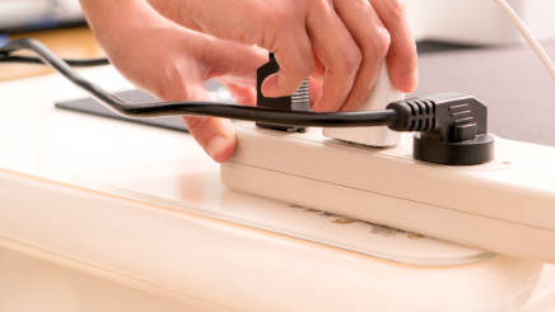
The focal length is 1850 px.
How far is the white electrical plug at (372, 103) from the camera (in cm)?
95.2
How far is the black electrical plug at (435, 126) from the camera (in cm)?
92.7
